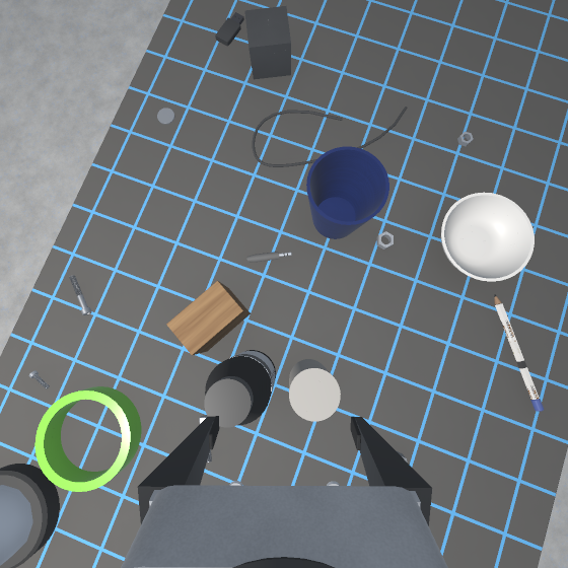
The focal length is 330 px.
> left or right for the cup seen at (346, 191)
Right.
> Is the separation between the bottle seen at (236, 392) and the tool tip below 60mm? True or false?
True.
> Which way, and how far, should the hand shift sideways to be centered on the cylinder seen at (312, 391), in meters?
Right: 0.022m.
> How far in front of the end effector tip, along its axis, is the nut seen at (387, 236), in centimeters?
20.2cm.
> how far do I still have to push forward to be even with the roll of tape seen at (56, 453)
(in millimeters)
132mm.
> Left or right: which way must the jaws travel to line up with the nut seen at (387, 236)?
Right.
